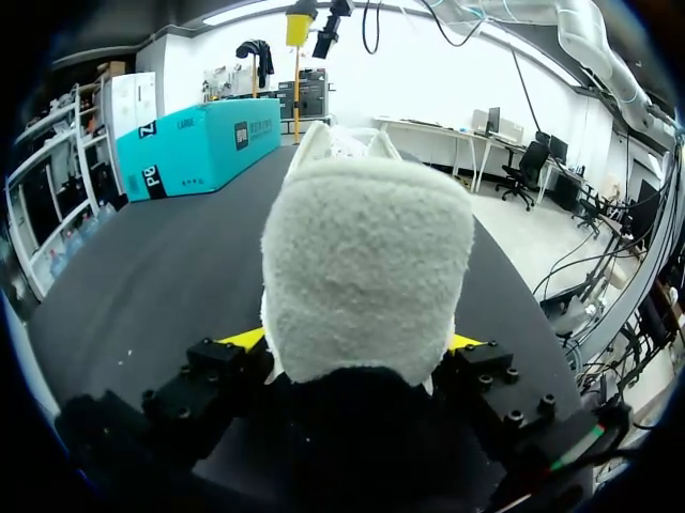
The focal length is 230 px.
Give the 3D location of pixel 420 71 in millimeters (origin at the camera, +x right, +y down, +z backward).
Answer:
(944, -2362, -2140)

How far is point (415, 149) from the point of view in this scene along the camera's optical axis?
2899 millimetres

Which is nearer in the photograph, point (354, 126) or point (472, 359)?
point (472, 359)

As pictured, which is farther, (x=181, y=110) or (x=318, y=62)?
(x=318, y=62)

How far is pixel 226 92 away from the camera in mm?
2280

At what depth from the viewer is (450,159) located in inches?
116.09

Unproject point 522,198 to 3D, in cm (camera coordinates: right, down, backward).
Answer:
(239.2, -72.3, -234.1)

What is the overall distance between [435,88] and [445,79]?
22.6 centimetres

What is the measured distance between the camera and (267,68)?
1.759 m

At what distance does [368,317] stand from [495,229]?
219.2 cm

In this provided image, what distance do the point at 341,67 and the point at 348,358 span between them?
124.59 inches

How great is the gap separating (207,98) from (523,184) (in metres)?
4.580

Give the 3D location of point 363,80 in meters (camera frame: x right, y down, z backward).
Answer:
(0.196, -2.181, -2.278)

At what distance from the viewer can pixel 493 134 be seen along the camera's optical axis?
7.357 feet

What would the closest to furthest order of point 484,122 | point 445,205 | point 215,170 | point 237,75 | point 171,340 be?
point 445,205, point 171,340, point 215,170, point 237,75, point 484,122

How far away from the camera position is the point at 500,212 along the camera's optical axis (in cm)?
210.5

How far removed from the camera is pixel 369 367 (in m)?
0.063

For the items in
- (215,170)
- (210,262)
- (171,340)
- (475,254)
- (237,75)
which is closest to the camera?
(171,340)

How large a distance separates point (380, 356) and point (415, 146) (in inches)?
131.49

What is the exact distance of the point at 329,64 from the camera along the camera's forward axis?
2.131 m

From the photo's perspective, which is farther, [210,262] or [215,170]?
[215,170]

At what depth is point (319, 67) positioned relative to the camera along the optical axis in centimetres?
199.7

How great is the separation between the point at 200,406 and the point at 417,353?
0.222ft
